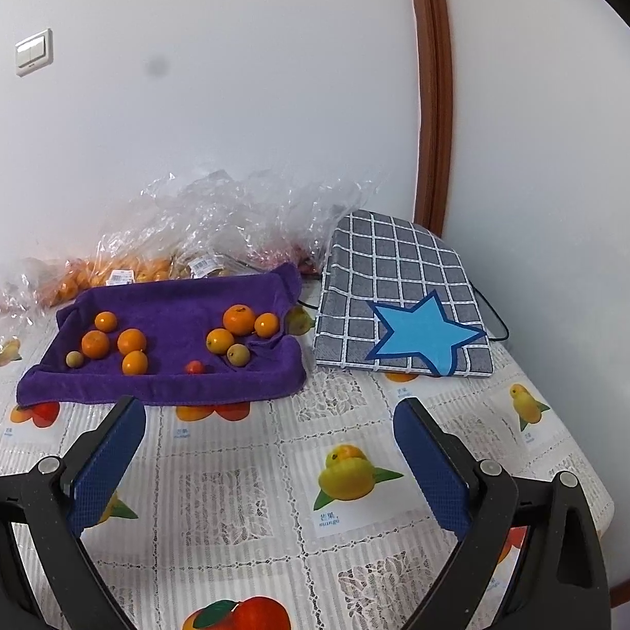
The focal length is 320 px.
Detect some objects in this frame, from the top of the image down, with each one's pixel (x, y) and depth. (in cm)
- gray plaid cloth: [373, 257]; 48.6 cm
- purple towel: [175, 317]; 46.4 cm
- orange fruit: [240, 319]; 40.8 cm
- orange fruit: [105, 321]; 42.9 cm
- orange fruit: [267, 325]; 40.6 cm
- blue star: [423, 330]; 38.0 cm
- orange fruit: [130, 340]; 38.7 cm
- orange fruit: [219, 340]; 38.2 cm
- orange fruit: [95, 344]; 38.4 cm
- orange fruit: [135, 362]; 35.5 cm
- orange fruit: [235, 412]; 33.0 cm
- orange fruit: [189, 413]; 32.9 cm

